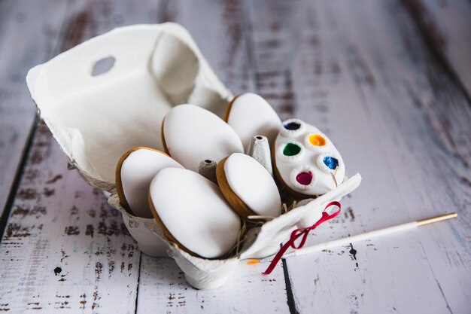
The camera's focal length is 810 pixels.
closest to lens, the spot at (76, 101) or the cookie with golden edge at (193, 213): the cookie with golden edge at (193, 213)
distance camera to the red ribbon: 522 millimeters
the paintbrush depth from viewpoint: 555 millimeters
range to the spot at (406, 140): 654 millimeters
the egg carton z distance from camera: 604 millimeters
